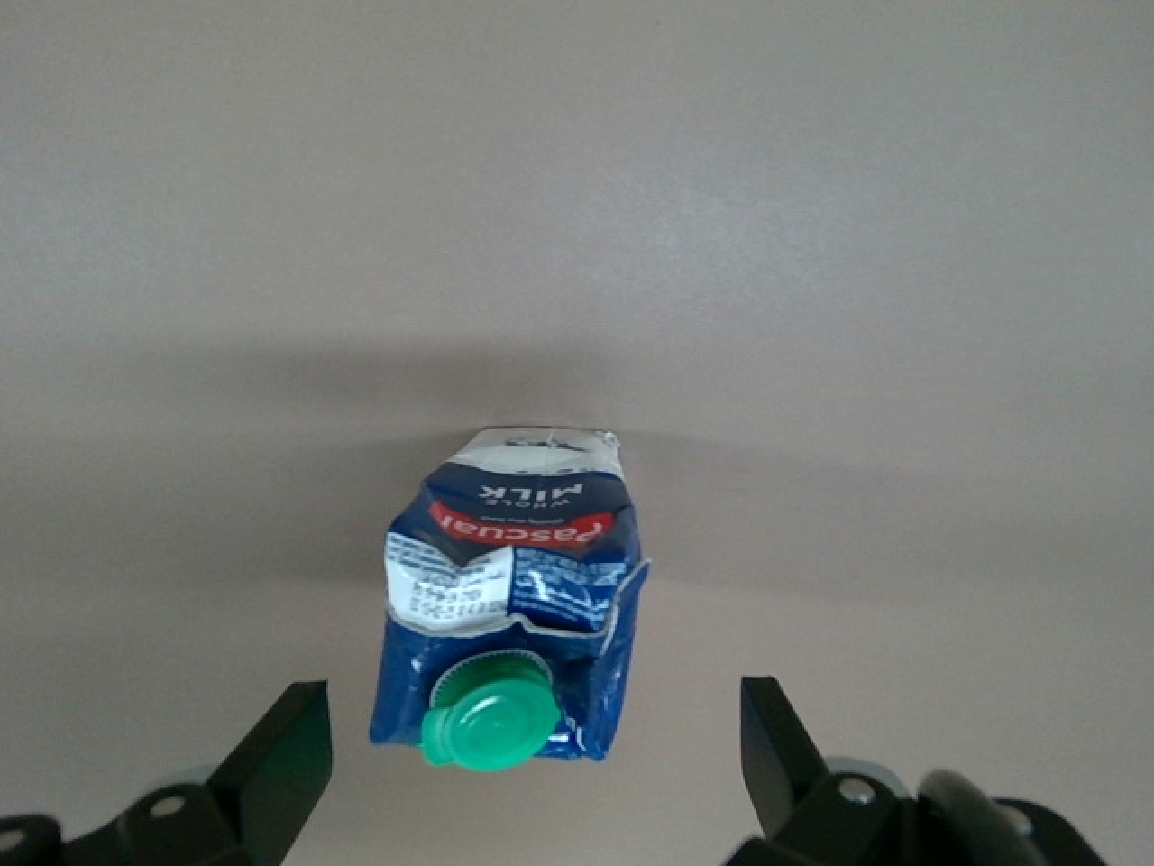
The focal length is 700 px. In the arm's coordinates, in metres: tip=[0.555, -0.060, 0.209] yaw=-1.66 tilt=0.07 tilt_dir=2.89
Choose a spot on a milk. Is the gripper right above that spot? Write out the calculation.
Milk: at (514, 587)
Going straight down, the gripper lands at: (540, 647)
Offset right in the image ≈ -0.007 m
Offset up in the image ≈ 0.017 m
Image right, in the arm's axes = (cos(yaw), sin(yaw)) = (cos(-1.66), sin(-1.66)) = (-0.089, -0.996)
Image up, in the arm's axes = (-sin(yaw), cos(yaw)) = (0.996, -0.089)
Move = offset right × image right + offset up × image up = -0.007 × (-0.089, -0.996) + 0.017 × (0.996, -0.089) = (0.018, 0.005) m
Target = tip + move = (0.555, -0.060) + (0.018, 0.005) = (0.573, -0.055) m
Length of the move = √(0.018² + 0.005²) = 0.019 m
Lined up (within 0.02 m)? 0.019 < 0.02, so yes
